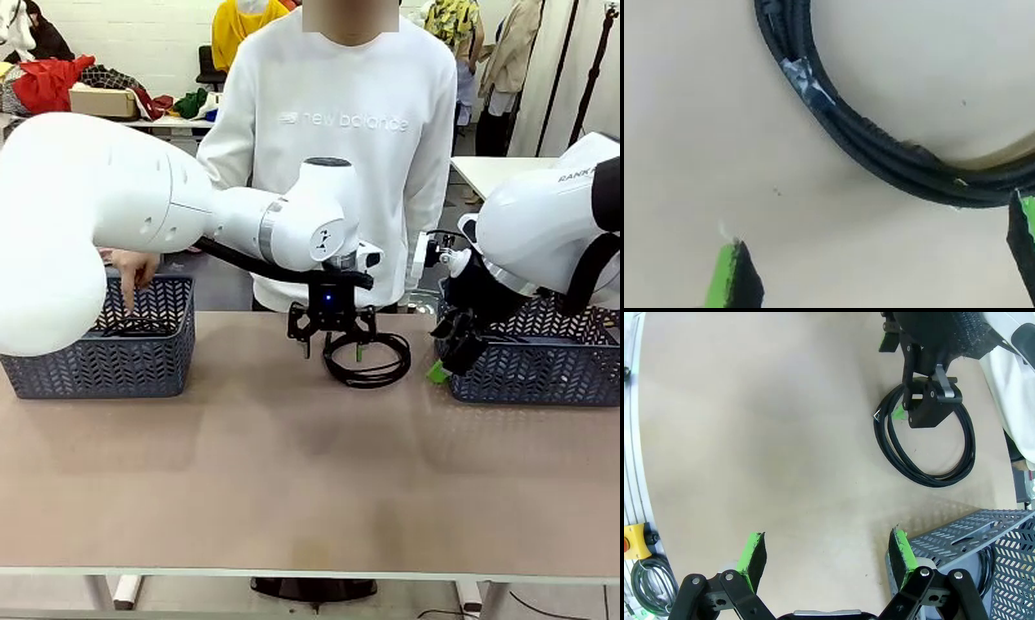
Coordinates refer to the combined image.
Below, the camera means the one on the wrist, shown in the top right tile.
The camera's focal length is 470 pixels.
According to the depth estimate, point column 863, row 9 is 16.2 centimetres from the camera.
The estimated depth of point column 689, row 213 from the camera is 19.9 centimetres.
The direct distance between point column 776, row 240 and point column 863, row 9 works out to 10.6 centimetres.
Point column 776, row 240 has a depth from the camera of 20.6 centimetres.
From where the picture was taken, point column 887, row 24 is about 16.5 centimetres away.
